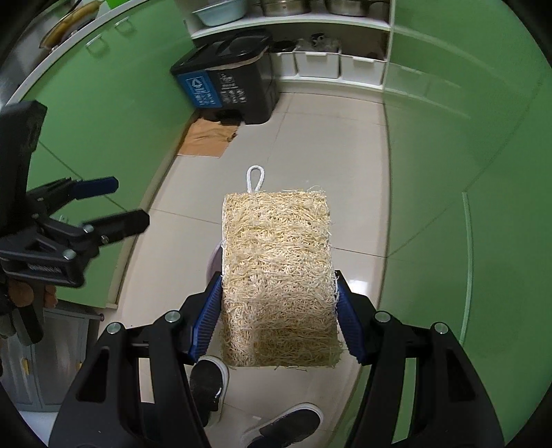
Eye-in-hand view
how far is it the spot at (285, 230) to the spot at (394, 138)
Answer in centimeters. 69.1
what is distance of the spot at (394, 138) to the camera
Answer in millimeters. 598
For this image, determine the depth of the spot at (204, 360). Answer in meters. 0.523
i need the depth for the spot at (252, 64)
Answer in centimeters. 60.2
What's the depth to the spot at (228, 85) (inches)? 27.1
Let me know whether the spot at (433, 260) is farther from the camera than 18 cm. yes
